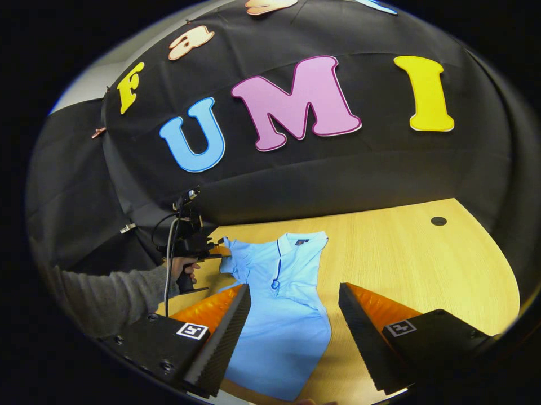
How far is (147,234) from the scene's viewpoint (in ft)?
2.679

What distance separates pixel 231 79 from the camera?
436mm

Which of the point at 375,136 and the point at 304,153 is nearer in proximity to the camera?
the point at 375,136

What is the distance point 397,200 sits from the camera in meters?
0.512

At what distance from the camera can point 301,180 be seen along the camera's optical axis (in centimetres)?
58.8

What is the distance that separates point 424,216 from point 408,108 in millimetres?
374

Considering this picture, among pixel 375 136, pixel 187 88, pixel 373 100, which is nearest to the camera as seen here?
pixel 373 100

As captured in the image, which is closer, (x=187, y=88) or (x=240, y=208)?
(x=187, y=88)

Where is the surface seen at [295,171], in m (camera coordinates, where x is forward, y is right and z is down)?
(0.573, 0.078, -0.115)

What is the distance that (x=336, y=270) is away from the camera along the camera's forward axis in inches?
15.11

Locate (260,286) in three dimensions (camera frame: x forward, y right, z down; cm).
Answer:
(43.3, -3.3, 24.9)

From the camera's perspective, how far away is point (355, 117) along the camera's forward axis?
408 mm

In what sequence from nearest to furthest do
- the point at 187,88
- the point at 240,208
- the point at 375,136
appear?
the point at 375,136, the point at 187,88, the point at 240,208

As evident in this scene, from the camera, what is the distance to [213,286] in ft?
1.637

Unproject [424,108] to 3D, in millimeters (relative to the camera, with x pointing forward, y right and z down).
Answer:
(301, 419, -314)

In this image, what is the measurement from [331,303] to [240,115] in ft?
2.030

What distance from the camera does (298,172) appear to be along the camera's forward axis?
573mm

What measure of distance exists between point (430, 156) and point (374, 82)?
30.6 centimetres

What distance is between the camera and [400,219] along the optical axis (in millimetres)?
452

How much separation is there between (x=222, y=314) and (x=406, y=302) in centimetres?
33.3

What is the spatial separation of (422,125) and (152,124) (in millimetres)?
991

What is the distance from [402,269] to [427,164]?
0.383 m

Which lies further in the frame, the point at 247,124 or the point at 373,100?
the point at 247,124
